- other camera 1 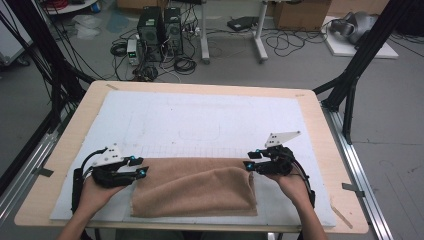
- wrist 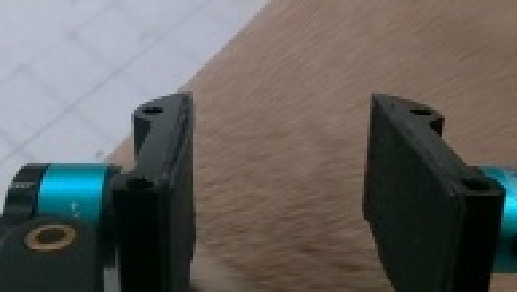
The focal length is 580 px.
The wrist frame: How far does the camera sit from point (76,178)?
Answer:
81 mm.
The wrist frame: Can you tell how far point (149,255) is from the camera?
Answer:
75 mm.
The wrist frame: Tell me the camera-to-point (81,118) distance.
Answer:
169 mm.
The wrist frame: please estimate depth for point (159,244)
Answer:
75 mm.
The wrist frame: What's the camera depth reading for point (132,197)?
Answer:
74 mm.
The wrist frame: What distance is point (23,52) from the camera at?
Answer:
182 mm.
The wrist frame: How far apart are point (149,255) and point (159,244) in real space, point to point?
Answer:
2 mm.
